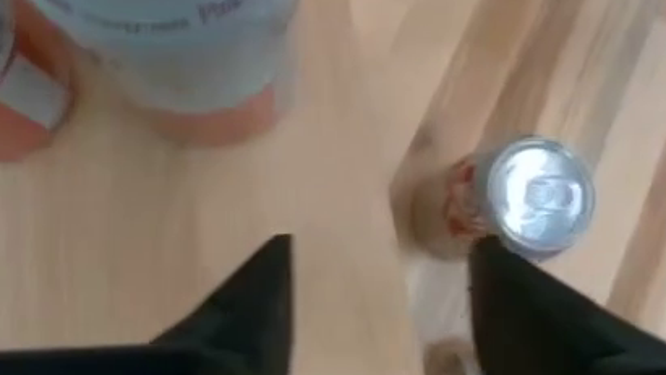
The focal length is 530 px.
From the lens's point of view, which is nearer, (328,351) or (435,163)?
(328,351)

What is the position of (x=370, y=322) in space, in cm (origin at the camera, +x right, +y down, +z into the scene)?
(1.5, 5.3, 20.9)

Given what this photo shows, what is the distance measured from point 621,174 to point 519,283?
35.5 cm

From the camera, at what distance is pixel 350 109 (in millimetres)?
220

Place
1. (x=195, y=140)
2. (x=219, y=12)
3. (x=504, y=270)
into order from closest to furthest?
(x=504, y=270) < (x=219, y=12) < (x=195, y=140)

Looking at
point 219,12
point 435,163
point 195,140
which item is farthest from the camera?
point 435,163

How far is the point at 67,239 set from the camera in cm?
20.1

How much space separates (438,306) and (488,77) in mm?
170

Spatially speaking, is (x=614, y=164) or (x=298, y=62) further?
(x=614, y=164)

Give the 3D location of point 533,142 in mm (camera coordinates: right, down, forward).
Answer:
(98, -22, 253)

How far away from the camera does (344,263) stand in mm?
211

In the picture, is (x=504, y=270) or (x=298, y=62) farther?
(x=298, y=62)

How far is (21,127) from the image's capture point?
0.178 metres

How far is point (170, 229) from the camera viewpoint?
0.206 m

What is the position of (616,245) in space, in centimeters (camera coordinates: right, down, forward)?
(20.4, 4.2, 37.4)

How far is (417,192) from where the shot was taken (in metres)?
0.366

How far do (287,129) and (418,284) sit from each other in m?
0.182

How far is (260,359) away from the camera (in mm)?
69

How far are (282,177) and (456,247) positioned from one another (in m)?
0.153

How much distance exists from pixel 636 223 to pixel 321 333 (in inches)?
11.21

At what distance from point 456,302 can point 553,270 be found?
75 mm

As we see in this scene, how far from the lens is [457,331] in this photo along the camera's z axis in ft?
1.144

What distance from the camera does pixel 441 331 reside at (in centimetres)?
34.8
